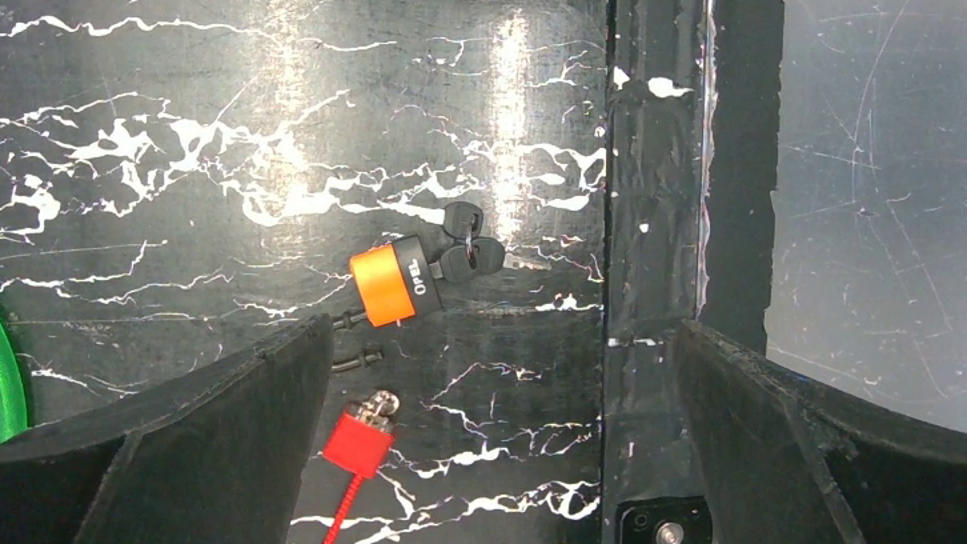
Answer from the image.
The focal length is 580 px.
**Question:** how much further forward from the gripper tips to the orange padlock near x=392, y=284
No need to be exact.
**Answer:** approximately 0.12 m

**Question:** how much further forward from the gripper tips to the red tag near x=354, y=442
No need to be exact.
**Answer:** approximately 0.05 m

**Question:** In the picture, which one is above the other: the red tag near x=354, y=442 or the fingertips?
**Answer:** the fingertips

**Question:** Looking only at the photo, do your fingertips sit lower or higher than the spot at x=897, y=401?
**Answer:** higher

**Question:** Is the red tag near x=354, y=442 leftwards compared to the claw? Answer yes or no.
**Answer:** yes

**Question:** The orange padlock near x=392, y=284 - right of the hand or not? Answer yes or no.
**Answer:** no

